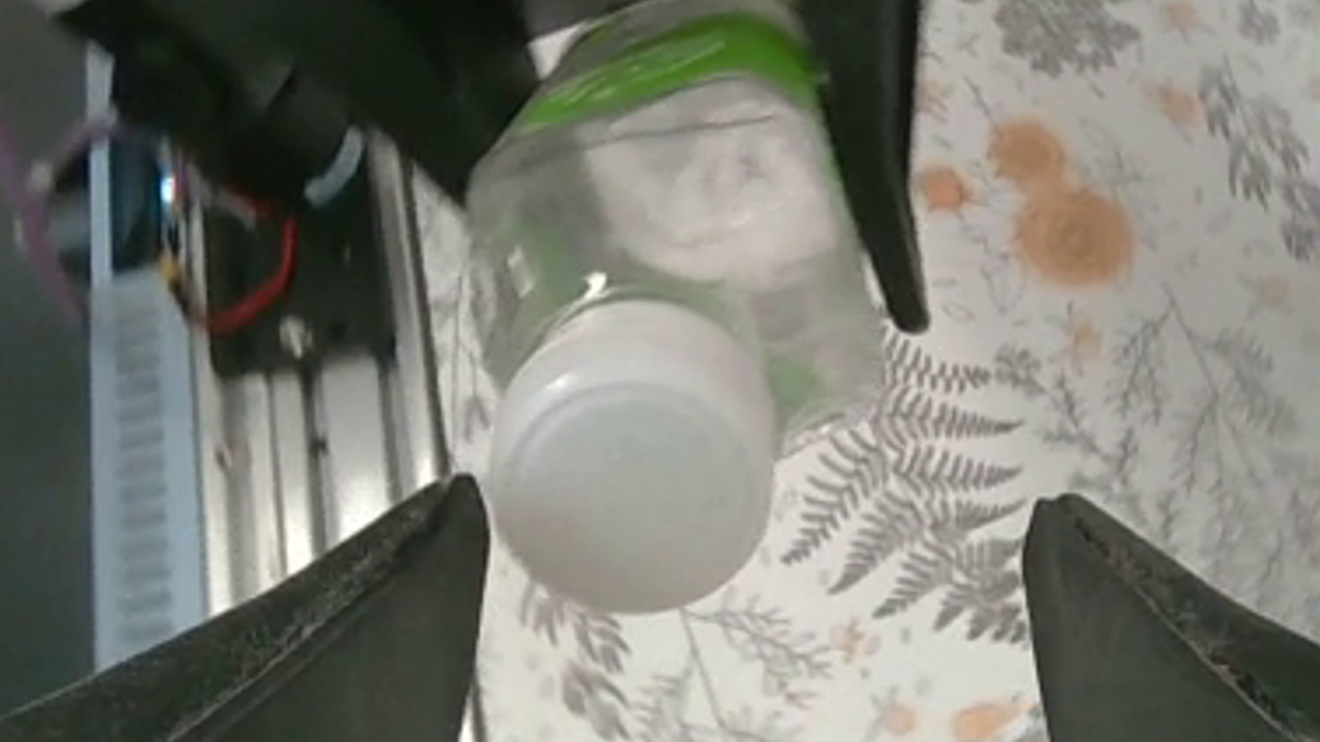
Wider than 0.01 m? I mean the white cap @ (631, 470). Yes
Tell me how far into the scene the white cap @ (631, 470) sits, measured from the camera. 0.149 m
